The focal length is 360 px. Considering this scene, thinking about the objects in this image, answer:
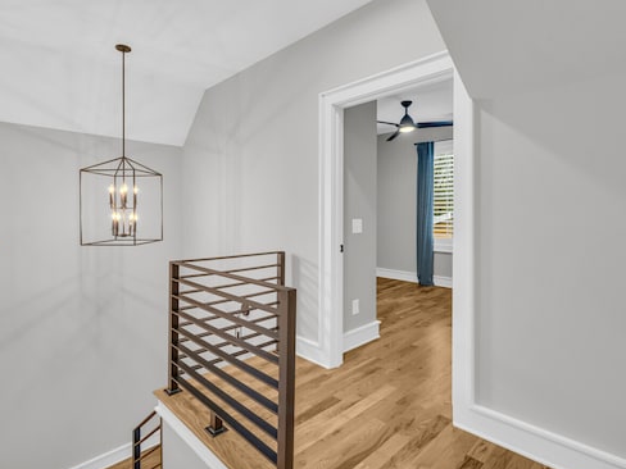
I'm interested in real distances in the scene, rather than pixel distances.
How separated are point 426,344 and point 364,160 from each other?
164 cm

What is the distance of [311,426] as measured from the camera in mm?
1929

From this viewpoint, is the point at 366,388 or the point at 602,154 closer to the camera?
the point at 602,154

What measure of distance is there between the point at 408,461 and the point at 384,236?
488cm

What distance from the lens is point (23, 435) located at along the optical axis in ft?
11.3

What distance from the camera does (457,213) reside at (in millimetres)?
1873

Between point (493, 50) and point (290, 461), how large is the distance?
1846 millimetres

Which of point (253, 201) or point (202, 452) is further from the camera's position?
point (253, 201)

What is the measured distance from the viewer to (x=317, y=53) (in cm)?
266

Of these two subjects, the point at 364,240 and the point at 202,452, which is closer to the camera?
the point at 202,452

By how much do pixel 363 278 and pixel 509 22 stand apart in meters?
2.13

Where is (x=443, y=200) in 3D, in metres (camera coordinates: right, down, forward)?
(2.08, -0.56, 5.86)

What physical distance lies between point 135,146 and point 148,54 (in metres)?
1.37

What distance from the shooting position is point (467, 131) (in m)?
1.79

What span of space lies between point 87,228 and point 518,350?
4094mm

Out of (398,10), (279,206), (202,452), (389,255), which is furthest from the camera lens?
(389,255)

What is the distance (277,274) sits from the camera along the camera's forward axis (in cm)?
292

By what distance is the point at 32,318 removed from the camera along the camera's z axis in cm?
348

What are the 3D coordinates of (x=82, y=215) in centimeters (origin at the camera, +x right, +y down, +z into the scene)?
(-252, -21, 382)

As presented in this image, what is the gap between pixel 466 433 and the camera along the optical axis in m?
1.87

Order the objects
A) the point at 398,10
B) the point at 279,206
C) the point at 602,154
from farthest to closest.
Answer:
1. the point at 279,206
2. the point at 398,10
3. the point at 602,154

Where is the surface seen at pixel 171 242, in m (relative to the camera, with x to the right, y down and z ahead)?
(-1.80, 0.10, 4.48)

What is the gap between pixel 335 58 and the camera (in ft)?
8.32
